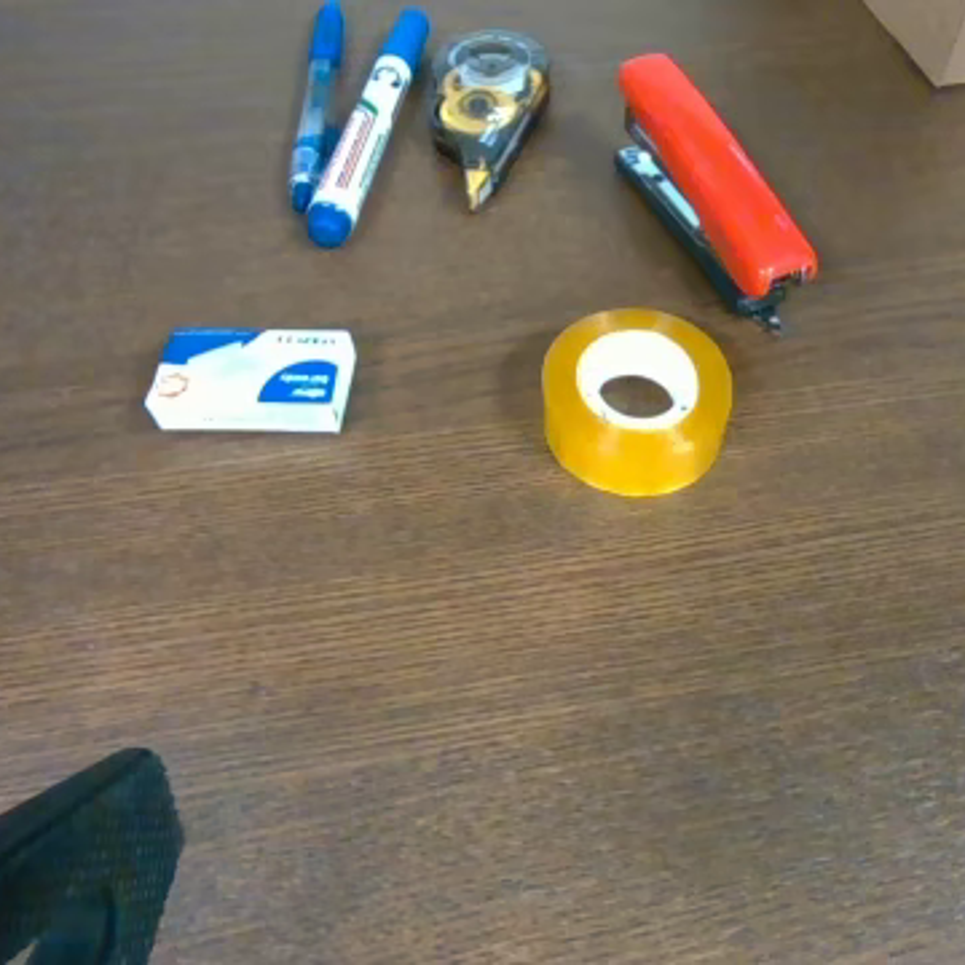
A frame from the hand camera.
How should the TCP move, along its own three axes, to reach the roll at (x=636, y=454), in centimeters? right: 0.7 cm, then down: 2.4 cm, then forward: 14.4 cm
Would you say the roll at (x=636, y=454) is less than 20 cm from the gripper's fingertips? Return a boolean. true
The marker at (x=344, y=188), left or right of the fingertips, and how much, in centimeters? left: 9.0 cm
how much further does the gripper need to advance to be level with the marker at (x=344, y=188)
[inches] approximately 9.3 in
